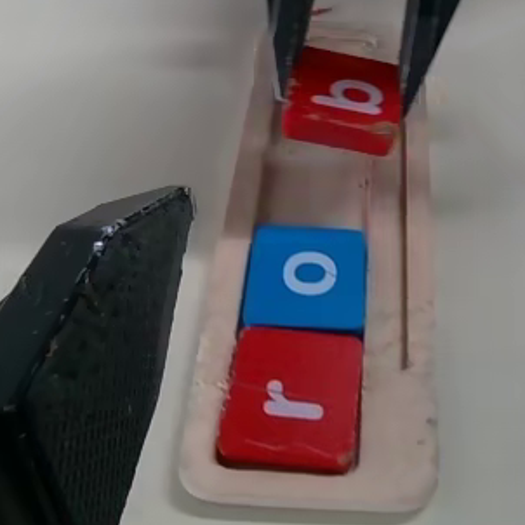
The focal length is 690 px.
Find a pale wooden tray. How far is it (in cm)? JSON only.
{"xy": [289, 181], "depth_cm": 21.0}
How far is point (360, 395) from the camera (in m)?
0.167
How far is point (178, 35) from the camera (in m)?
0.256
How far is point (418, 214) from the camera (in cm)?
20.5
